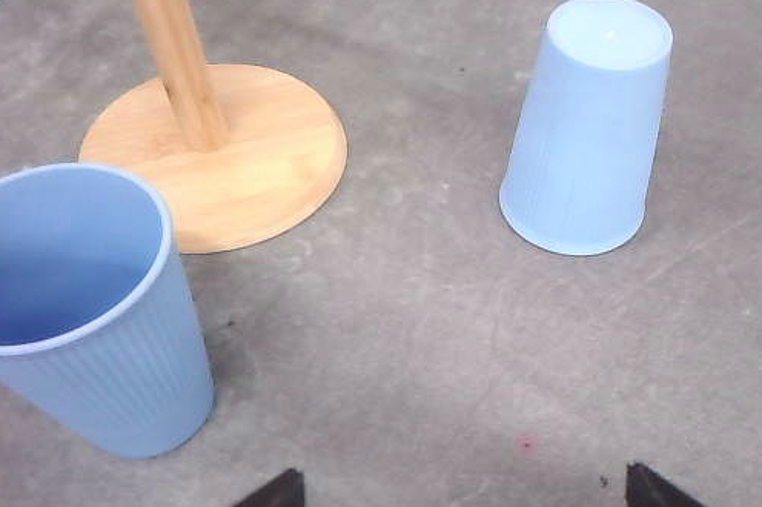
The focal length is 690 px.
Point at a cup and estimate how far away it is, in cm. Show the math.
Location: (77, 311)
Opposite edges: (40, 168), (106, 449)
Apparent span = sqrt((106 - 40)**2 + (449 - 168)**2) = 289 px
Physical span ~ 11.2 cm
Distance = focal length * physical span / apparent span = 690 * 11.2 / 289 = 26.7 cm
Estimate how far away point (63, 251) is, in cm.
27.2
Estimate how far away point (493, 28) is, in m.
0.494
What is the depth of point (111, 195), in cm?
26.0
